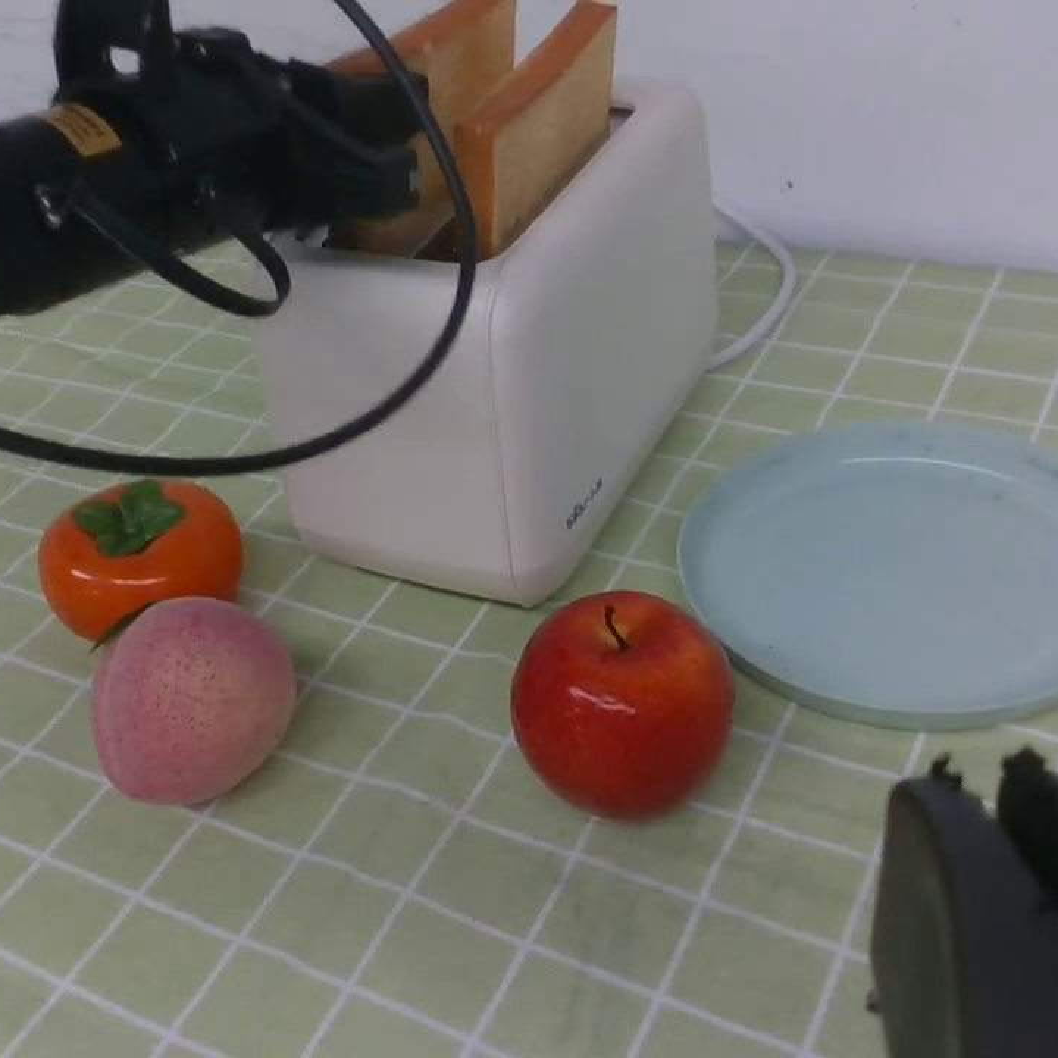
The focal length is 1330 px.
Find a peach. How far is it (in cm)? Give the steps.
Position in the image: (196, 673)
Opposite edges: (193, 597), (193, 804)
Apparent span = 804 - 597 = 207 px
Actual span ≈ 7.9 cm
Distance from the camera = focal length × actual span / apparent span = 1330 × 7.9 / 207 = 50.8 cm
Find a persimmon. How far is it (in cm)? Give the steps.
Position in the image: (143, 545)
Opposite edges: (42, 585), (237, 522)
Apparent span = √((237 - 42)² + (585 - 522)²) = 205 px
Actual span ≈ 8.9 cm
Distance from the camera = focal length × actual span / apparent span = 1330 × 8.9 / 205 = 57.7 cm
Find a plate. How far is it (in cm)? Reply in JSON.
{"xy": [920, 563], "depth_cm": 57.2}
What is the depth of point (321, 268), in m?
0.515
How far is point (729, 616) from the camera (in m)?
0.562
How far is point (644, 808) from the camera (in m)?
0.468
